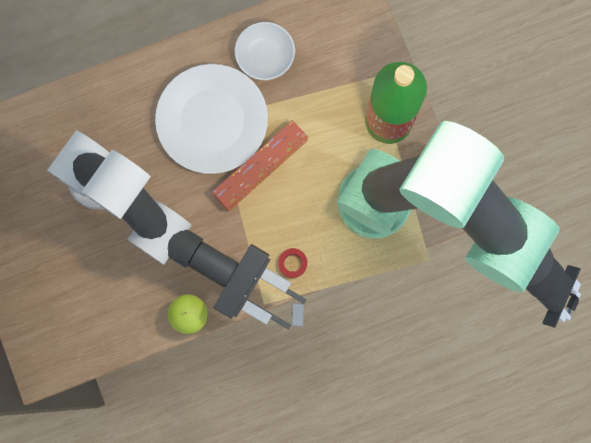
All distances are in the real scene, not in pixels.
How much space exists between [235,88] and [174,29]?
1.663ft

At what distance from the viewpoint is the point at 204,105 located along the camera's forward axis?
2.116 meters

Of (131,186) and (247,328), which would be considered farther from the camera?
(247,328)

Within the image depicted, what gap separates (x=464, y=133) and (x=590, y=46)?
1604 millimetres

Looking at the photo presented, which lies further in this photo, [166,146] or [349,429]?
[349,429]

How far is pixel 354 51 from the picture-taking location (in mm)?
2135

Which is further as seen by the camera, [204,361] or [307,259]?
[204,361]

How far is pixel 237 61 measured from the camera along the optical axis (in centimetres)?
210.0

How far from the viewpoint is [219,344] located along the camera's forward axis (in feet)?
9.518

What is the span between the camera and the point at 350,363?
2.894 meters

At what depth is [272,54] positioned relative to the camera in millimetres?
2131

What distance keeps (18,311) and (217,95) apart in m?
0.532

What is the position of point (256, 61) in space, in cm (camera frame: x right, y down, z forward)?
(-7.3, -29.7, 212.9)

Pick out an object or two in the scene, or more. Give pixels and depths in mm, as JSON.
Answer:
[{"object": "bowl", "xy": [264, 51], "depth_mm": 2132}, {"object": "box", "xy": [260, 165], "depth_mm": 2067}]

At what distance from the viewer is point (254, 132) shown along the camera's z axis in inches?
82.64

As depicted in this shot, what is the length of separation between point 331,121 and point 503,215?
0.558m

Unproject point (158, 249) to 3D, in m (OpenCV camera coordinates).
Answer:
(-0.231, 0.047, 1.935)

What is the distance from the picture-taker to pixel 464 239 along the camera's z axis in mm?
2939
